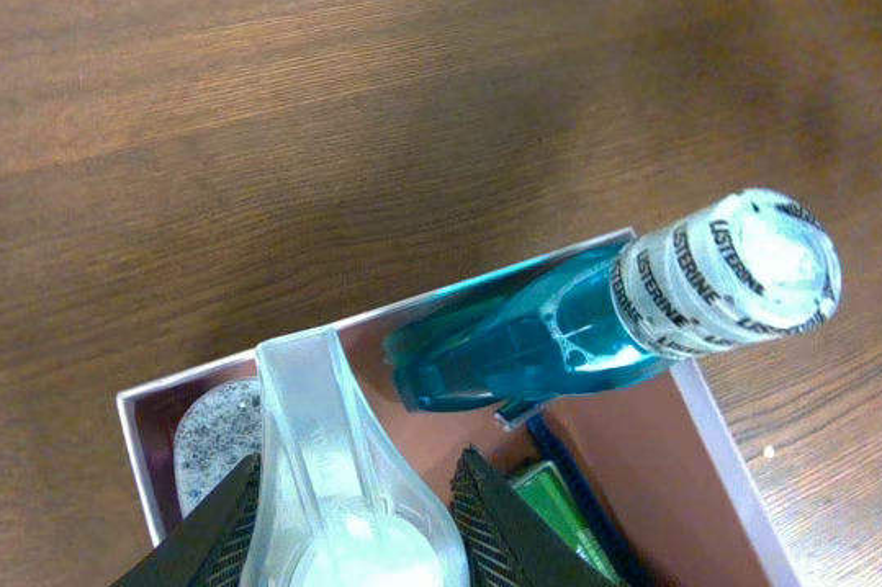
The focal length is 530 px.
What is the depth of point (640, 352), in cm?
12.9
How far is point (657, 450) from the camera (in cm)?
22.2
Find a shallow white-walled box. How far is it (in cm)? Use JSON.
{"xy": [645, 434], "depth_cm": 22.5}
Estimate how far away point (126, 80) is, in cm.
27.8
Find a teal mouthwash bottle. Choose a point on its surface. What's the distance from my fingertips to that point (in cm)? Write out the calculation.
Where the fingertips would meet: at (363, 481), depth ~ 9.5 cm
Teal mouthwash bottle: at (724, 283), depth ~ 10.5 cm
Ahead = object depth - fingertip depth = 10.5 - 9.5 = 1.0 cm
Right of the fingertips ~ 7.2 cm
Down from the fingertips ~ -3.6 cm
Total distance = sqrt(ahead**2 + right**2 + down**2) = sqrt(1.0**2 + 7.2**2 + (-3.6)**2) = 8.1 cm
